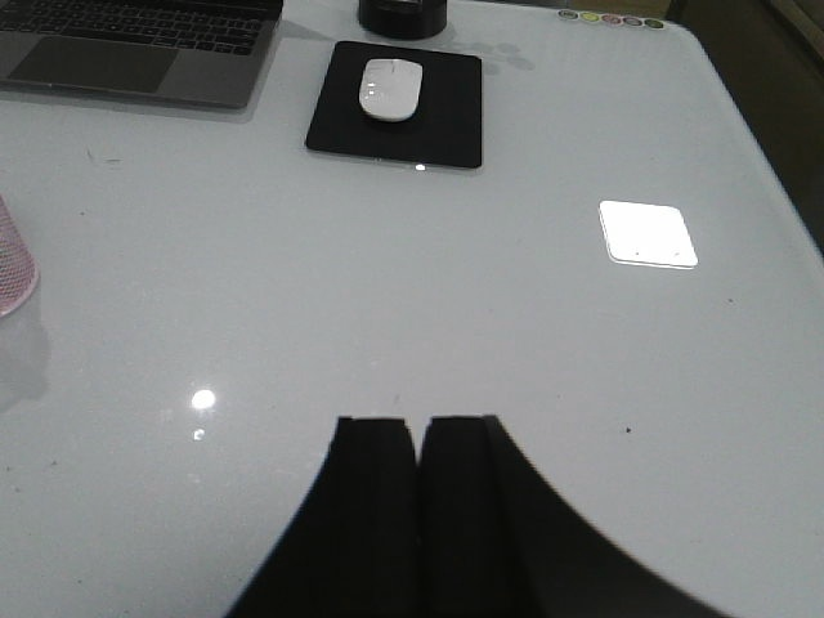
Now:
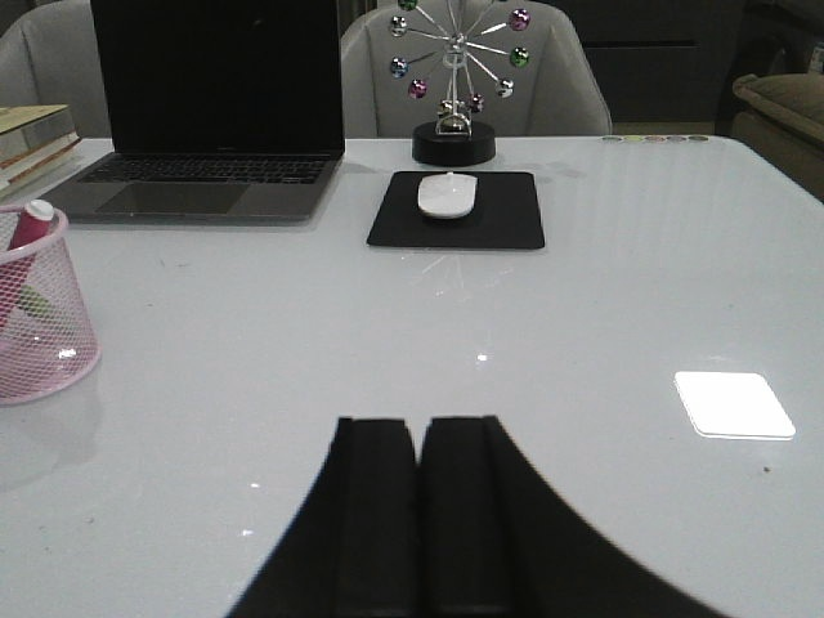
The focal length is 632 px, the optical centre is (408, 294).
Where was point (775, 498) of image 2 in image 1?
[633, 455]
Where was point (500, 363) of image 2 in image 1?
[426, 307]
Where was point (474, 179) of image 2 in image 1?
[419, 68]
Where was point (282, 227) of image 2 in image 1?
[217, 114]
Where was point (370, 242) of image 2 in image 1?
[308, 145]
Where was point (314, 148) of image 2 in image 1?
[250, 1]
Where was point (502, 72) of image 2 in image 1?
out of view
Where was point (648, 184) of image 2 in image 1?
[593, 86]
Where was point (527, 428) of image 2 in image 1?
[443, 378]
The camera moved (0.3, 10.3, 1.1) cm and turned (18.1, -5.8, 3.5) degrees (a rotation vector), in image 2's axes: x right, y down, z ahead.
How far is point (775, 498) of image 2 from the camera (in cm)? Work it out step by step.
In image 1: (633, 455)
Lens distortion: small
Corrected for the turn = (633, 455) rotated by (-18.1, 5.8, -3.5) degrees = (767, 689)
Shift in y = 689 - 498 = 191 px
Pixels from centre = 689 - 294 = 395 px
Depth = (focal length × move down - pixels from centre × move ahead) / shift = (632 × 10.3 - 395 × 1.1) / 191 = (6509.6 - 434.5) / 191 = 6075.1 / 191 = 31.8 cm
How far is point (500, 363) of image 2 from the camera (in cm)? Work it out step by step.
In image 1: (426, 307)
Lens distortion: small
Corrected for the turn = (426, 307) rotated by (-18.1, 5.8, -3.5) degrees = (501, 513)
Shift in y = 513 - 363 = 150 px
Pixels from centre = 513 - 294 = 219 px
Depth = (focal length × move down - pixels from centre × move ahead) / shift = (632 × 10.3 - 219 × 1.1) / 150 = (6509.6 - 240.9) / 150 = 6268.7 / 150 = 41.8 cm
